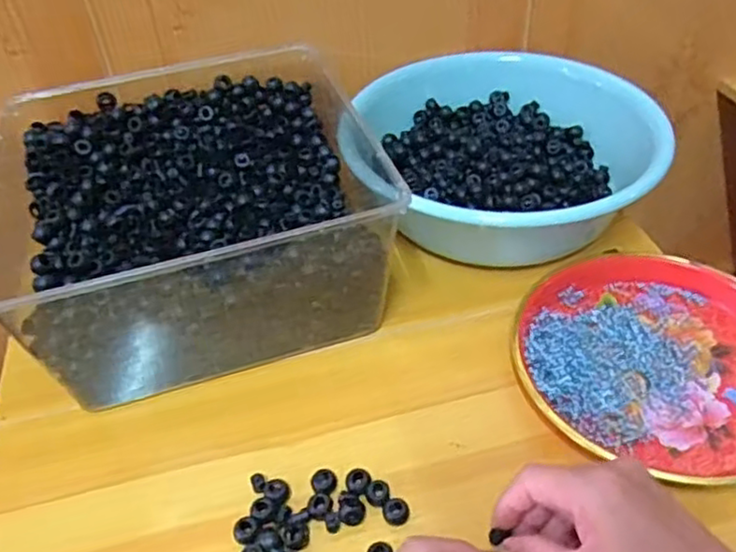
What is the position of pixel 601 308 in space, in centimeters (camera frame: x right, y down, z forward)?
(19.6, 2.7, 55.8)

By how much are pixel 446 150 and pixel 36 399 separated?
16.92 inches

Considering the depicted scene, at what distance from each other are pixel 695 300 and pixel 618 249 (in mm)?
88

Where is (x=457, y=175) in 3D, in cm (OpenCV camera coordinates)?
(8.7, -9.7, 64.3)

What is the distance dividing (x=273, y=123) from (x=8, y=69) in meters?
0.236

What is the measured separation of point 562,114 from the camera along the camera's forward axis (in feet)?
2.276

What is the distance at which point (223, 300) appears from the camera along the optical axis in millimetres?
472

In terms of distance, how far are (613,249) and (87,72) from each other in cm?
50.9

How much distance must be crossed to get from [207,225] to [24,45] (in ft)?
0.733

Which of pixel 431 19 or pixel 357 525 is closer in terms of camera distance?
pixel 357 525

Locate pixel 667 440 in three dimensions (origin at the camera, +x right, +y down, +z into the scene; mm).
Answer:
(213, 117, 474)

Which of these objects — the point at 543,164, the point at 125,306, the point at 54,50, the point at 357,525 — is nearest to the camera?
the point at 357,525

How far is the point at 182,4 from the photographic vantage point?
1.944ft

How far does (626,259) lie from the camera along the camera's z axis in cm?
57.7

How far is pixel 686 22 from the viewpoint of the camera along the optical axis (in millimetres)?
762

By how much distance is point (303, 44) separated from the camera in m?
0.622

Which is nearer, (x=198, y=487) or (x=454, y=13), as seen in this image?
(x=198, y=487)

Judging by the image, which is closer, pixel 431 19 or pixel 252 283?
pixel 252 283

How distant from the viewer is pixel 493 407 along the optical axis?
19.83 inches

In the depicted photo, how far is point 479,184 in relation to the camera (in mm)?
633

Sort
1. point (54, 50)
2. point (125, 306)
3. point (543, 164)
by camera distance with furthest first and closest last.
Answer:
point (543, 164) → point (54, 50) → point (125, 306)

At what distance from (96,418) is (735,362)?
511 mm

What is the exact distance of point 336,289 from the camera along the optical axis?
50.6cm
